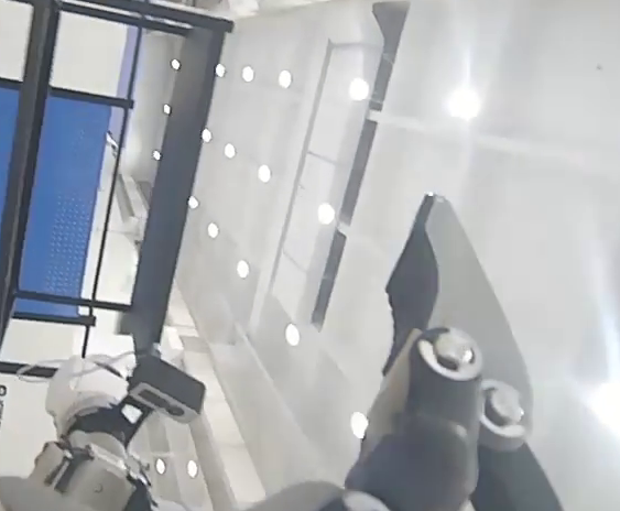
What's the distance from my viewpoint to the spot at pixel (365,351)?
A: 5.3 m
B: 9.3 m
A
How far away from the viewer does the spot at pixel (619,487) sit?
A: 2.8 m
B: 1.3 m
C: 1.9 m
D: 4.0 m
D
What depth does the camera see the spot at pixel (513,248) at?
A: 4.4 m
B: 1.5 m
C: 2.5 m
A
